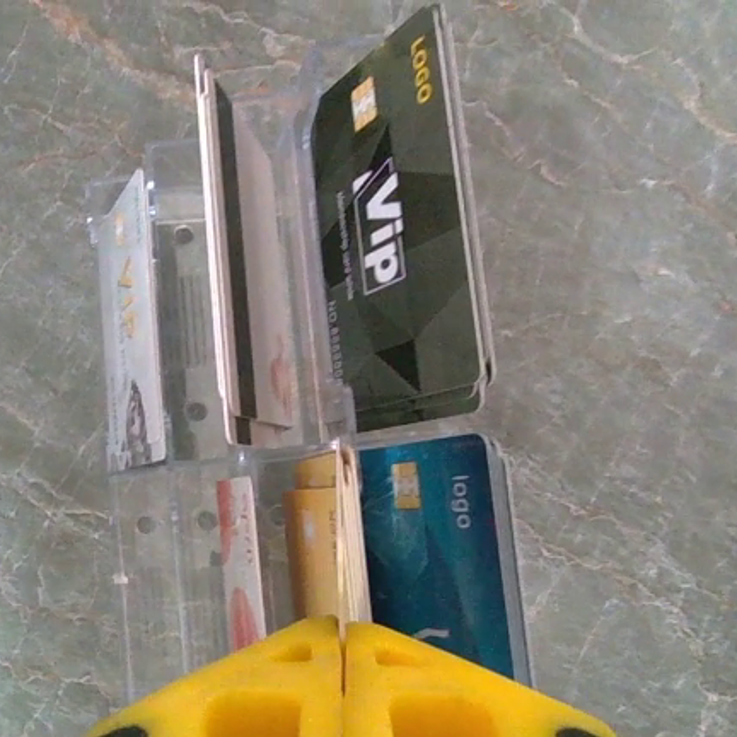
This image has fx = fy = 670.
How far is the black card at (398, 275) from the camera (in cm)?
16.5
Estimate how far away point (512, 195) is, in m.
0.269
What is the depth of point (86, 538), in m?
0.239
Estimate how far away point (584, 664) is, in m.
0.250
